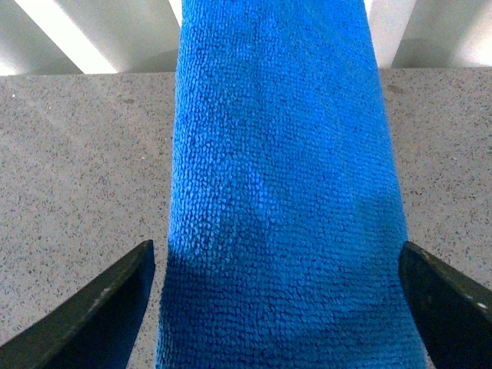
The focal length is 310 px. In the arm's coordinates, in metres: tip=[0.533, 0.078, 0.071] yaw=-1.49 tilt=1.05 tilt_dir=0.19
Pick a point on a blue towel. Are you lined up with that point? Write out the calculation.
Blue towel: at (287, 228)
Going straight down, the gripper lands at: (272, 253)
Gap right in the picture ≈ 0.005 m
Gap up in the picture ≈ 0.005 m
Picture right, in the arm's axes = (cos(yaw), sin(yaw)) = (cos(-1.49), sin(-1.49)) = (0.081, -0.997)
Picture up, in the arm's axes = (-sin(yaw), cos(yaw)) = (0.997, 0.081)
Move = gap right × picture right + gap up × picture up = 0.005 × (0.081, -0.997) + 0.005 × (0.997, 0.081) = (0.005, -0.005) m
Goal = tip + move = (0.533, 0.078) + (0.005, -0.005) = (0.538, 0.073) m
Distance to move = √(0.005² + (-0.005)²) = 0.007 m
Lined up (within 0.02 m)? 0.007 < 0.02, so yes
